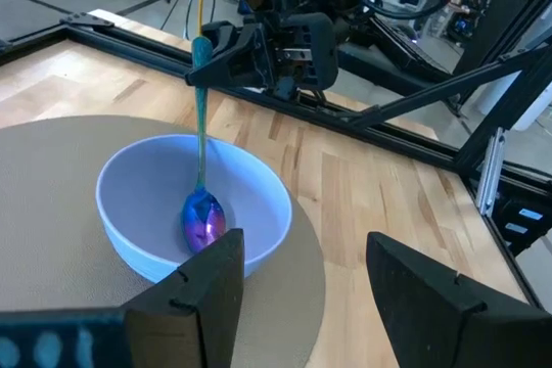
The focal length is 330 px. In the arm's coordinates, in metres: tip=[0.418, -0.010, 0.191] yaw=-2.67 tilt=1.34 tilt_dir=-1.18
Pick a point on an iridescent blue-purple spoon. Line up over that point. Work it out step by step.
Iridescent blue-purple spoon: at (202, 153)
Going straight down, the gripper lands: below the image
Error right in the image ≈ -0.057 m
Error up in the image ≈ 0.202 m
Image right, in the arm's axes = (cos(yaw), sin(yaw)) = (cos(-2.67), sin(-2.67)) = (-0.891, -0.454)
Image up, in the arm's axes = (-sin(yaw), cos(yaw)) = (0.454, -0.891)
Move = error right * image right + error up * image up = -0.057 * (-0.891, -0.454) + 0.202 * (0.454, -0.891) = (0.142, -0.154) m
Goal = tip + move = (0.418, -0.010) + (0.142, -0.154) = (0.560, -0.164) m
Length of the move = sqrt(0.142^2 + (-0.154)^2) = 0.209 m
Lined up already (within 0.02 m)? 0.209 >= 0.02, so no
